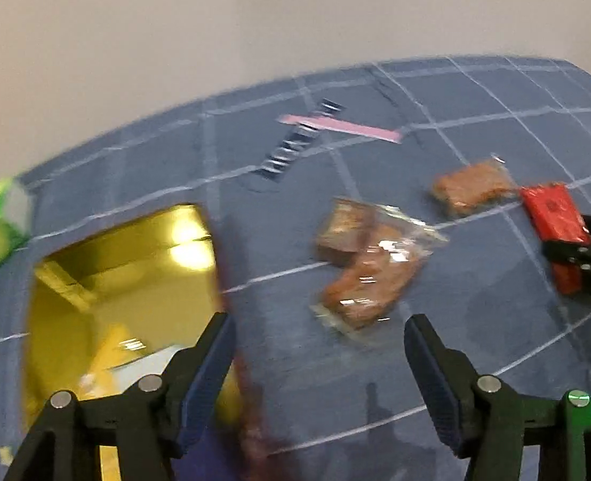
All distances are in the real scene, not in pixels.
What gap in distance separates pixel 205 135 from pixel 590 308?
0.43m

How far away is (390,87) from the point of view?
1.237 ft

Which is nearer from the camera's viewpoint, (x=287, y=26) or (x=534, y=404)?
(x=534, y=404)

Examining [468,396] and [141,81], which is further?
[141,81]

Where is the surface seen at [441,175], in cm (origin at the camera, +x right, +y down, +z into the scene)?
(13.7, -6.1, 28.3)

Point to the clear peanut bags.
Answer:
(370, 273)

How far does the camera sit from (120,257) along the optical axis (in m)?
0.26

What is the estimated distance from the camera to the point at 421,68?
0.40 metres

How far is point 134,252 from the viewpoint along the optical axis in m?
0.26

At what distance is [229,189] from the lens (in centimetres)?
30.8

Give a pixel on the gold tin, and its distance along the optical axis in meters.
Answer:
(122, 283), 0.260 meters

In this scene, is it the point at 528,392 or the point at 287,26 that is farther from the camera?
the point at 287,26

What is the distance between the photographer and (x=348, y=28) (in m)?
0.38

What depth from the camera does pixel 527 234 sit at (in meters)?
0.23

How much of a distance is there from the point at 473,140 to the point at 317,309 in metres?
0.25

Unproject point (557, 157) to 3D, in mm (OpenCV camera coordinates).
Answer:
(299, -94, 280)

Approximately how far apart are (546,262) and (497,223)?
0.06 m

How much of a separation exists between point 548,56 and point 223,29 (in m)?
0.59

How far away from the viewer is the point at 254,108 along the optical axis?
0.38 m
